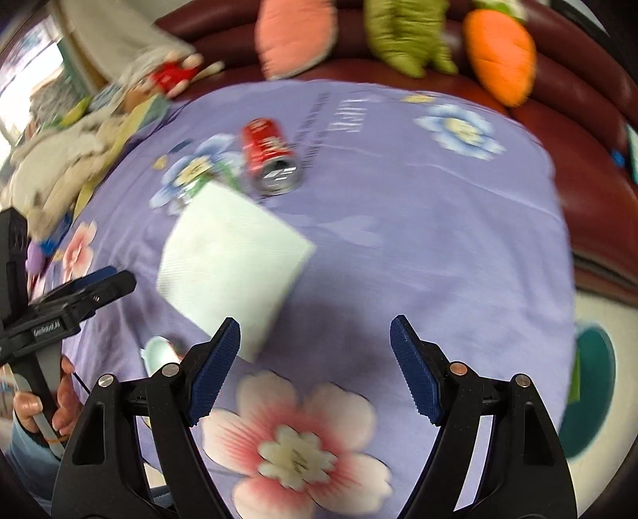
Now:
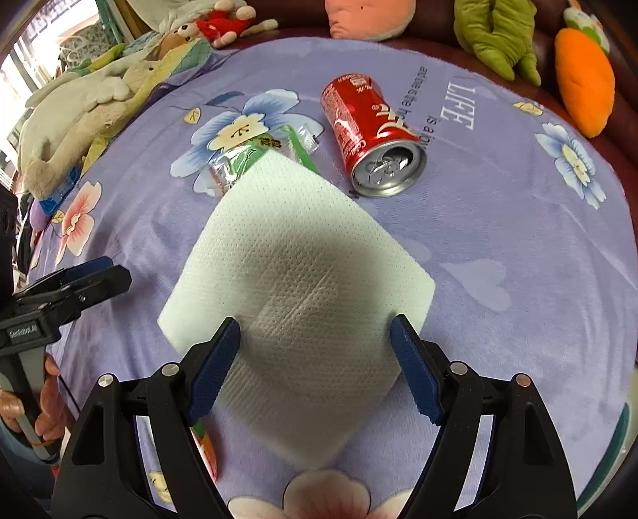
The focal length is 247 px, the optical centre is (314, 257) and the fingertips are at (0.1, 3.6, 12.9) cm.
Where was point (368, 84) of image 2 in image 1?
[262, 125]
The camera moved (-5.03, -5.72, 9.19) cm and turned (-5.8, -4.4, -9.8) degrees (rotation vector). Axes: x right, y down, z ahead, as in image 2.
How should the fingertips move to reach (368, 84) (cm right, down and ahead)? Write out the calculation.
In image 1: (262, 125)
Lens distortion: too large to triangulate
Depth ≈ 14.4 cm
Right of the camera ≈ 3.9 cm
Down from the camera ≈ -12.6 cm
From the fingertips = (right, down, depth) - fingertips = (3.9, -12.6, 14.4) - (0.1, 3.6, 12.9) = (3.8, -16.2, 1.5) cm
Is that point where the fingertips would close? no
